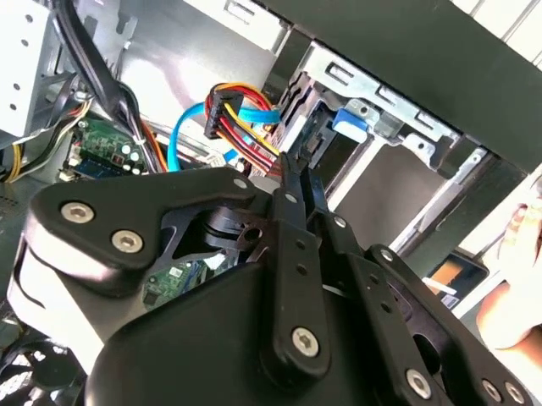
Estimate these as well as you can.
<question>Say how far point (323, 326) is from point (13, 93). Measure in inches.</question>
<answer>About 6.4 inches</answer>
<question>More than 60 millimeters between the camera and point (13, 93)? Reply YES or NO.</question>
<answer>YES</answer>
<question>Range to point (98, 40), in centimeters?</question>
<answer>About 22.9 centimeters</answer>
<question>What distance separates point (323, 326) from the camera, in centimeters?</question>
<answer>About 7.1 centimeters</answer>
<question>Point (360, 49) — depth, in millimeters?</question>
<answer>About 131 millimeters</answer>
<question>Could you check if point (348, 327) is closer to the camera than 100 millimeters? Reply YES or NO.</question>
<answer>YES</answer>
